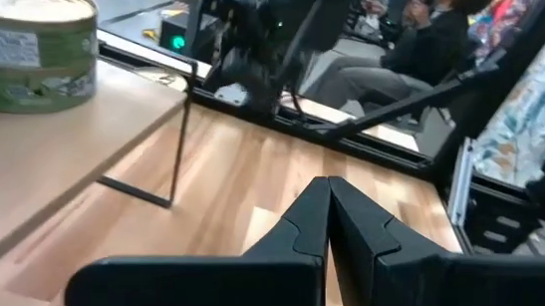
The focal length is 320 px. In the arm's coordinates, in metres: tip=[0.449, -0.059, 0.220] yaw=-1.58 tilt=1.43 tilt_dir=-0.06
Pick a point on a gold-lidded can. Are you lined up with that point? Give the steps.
Gold-lidded can: pixel (38, 17)
Where the gripper would land if it went straight down: below the image
Gap right in the image ~ -0.173 m
Gap up in the image ~ 0.116 m
Image right, in the arm's axes = (cos(yaw), sin(yaw)) = (cos(-1.58), sin(-1.58)) = (-0.009, -1.000)
Image up, in the arm's axes = (-sin(yaw), cos(yaw)) = (1.000, -0.009)
Move = gap right * image right + gap up * image up = -0.173 * (-0.009, -1.000) + 0.116 * (1.000, -0.009) = (0.118, 0.172) m
Goal = tip + move = (0.449, -0.059) + (0.118, 0.172) = (0.567, 0.113) m
Length of the move = sqrt(0.118**2 + 0.172**2) = 0.209 m
Lined up (within 0.02 m)? 0.209 >= 0.02, so no
